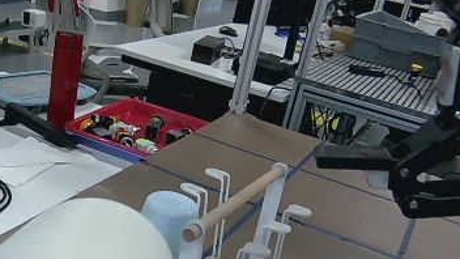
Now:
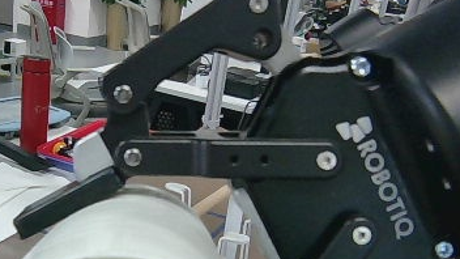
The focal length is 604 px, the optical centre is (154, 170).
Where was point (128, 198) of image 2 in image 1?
moved
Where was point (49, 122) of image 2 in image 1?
[77, 98]
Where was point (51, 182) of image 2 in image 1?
[78, 159]
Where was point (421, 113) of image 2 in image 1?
moved
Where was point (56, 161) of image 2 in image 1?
[83, 138]
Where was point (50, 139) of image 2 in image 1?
[77, 115]
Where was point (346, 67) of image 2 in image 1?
moved
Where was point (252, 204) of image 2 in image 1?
moved
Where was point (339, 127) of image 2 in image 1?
moved
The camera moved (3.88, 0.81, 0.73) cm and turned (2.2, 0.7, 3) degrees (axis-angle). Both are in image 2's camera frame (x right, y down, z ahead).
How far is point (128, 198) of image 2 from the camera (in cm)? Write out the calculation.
Match in image 1: it moved, so can't triangulate
Depth by eye ≈ 20.0 cm
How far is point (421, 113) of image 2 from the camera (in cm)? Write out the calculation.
Match in image 1: it moved, so can't triangulate
Depth by eye ≈ 18.2 cm
